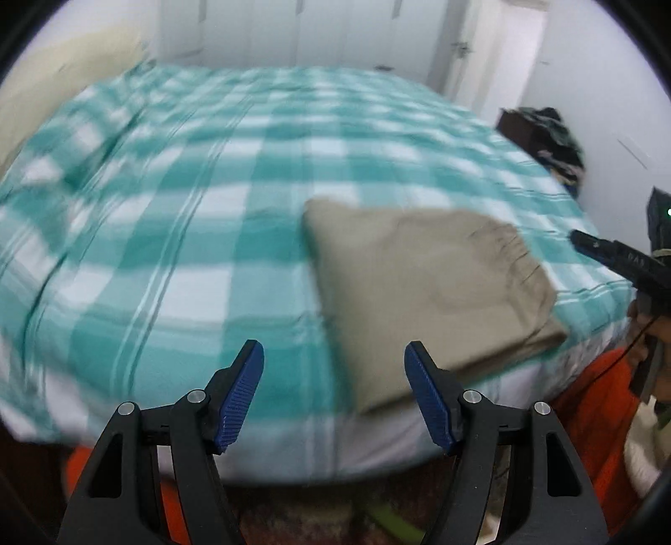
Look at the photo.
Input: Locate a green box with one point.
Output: Not in the image.
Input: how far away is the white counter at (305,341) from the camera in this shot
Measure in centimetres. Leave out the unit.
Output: No white counter in this image.
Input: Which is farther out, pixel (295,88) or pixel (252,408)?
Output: pixel (295,88)
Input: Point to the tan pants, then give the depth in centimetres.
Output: (424,285), 24.3 cm
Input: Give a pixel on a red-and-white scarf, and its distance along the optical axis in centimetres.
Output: Red-and-white scarf not found.
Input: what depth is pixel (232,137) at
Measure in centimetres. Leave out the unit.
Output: 47.8
